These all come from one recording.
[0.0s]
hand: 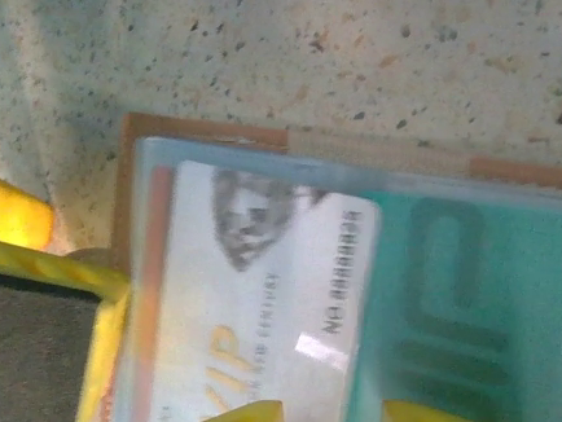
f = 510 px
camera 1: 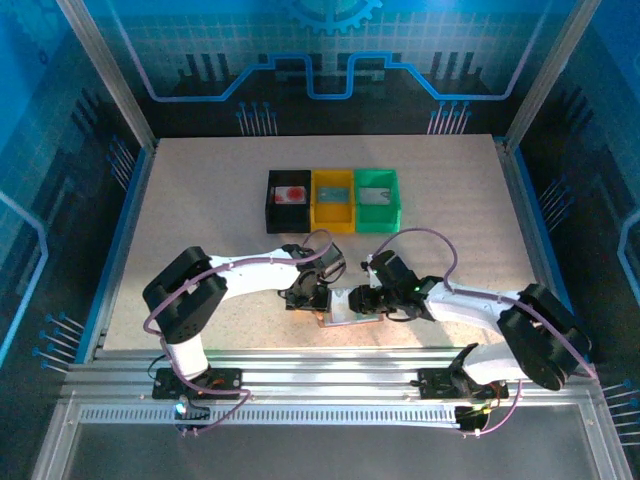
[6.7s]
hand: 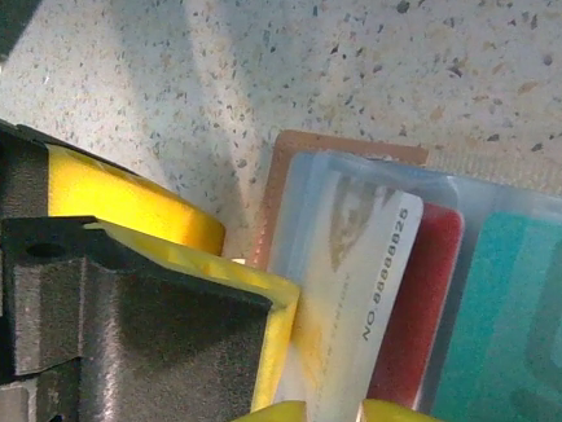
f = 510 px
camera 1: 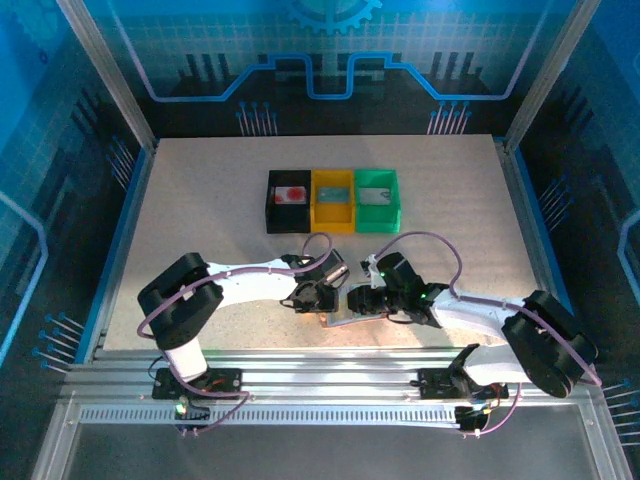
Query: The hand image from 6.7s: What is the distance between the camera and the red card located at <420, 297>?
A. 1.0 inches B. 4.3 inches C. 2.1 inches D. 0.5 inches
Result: B
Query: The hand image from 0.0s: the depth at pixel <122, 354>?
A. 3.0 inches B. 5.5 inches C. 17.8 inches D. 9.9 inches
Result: B
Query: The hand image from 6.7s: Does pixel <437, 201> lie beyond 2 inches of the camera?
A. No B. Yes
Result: B
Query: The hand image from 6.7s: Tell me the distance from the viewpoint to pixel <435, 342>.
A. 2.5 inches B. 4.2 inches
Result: B
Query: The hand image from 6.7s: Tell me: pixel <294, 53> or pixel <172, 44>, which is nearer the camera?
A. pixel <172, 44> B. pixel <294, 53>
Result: B
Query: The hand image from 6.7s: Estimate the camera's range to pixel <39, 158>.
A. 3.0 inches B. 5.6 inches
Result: B
